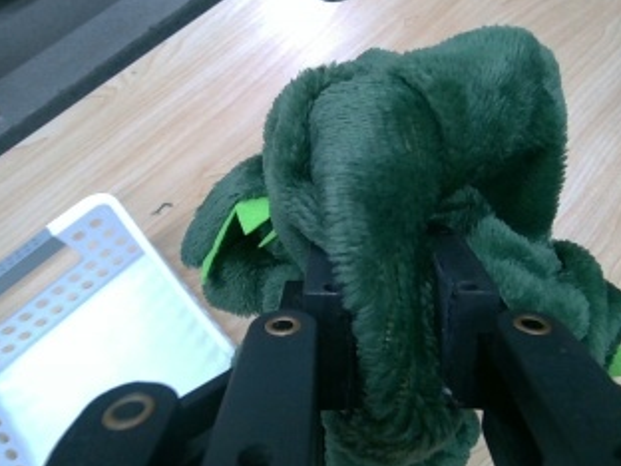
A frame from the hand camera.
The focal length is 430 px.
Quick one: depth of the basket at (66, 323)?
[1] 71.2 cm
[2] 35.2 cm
[2] 35.2 cm
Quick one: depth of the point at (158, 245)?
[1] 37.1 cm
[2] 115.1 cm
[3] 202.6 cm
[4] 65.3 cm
[1] 37.1 cm
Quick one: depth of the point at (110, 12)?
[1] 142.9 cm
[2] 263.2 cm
[1] 142.9 cm
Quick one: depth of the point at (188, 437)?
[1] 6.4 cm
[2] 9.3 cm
[1] 6.4 cm
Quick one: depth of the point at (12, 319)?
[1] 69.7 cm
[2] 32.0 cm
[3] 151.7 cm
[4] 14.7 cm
[2] 32.0 cm
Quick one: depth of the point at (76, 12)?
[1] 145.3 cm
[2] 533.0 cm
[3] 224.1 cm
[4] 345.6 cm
[1] 145.3 cm
